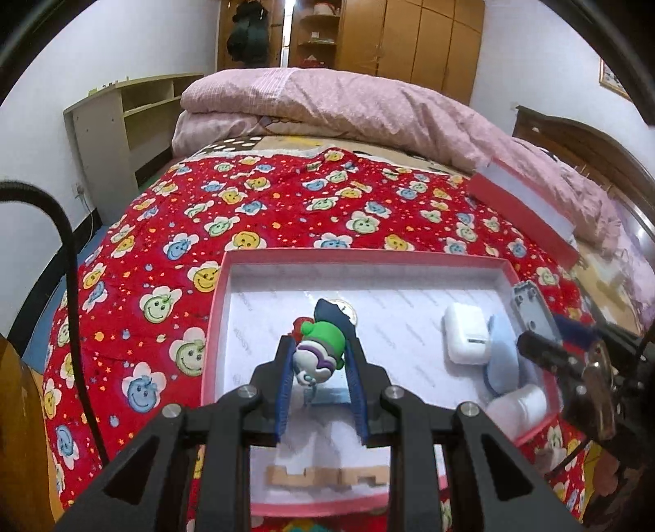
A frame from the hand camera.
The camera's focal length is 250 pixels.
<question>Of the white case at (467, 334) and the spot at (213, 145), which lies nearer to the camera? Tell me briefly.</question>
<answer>the white case at (467, 334)</answer>
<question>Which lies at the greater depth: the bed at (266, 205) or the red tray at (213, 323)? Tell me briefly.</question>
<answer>The bed, by depth.</answer>
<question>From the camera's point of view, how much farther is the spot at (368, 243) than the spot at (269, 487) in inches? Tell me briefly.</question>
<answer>Close to 5.5 inches.</answer>
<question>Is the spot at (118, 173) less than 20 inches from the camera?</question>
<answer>no</answer>
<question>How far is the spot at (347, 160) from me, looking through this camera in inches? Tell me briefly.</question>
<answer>The camera is 16.2 inches from the spot at (347, 160).</answer>
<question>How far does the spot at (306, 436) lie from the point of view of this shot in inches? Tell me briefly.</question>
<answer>Somewhere near 5.4 inches.</answer>
